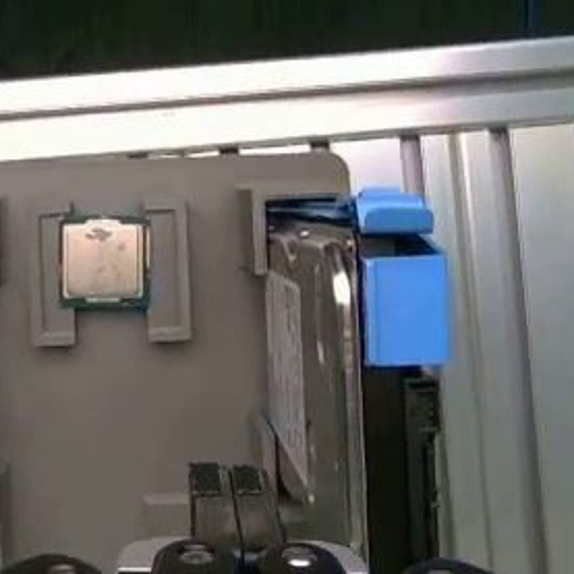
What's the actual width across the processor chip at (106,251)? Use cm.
3.5 cm
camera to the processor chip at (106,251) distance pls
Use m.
0.333 m
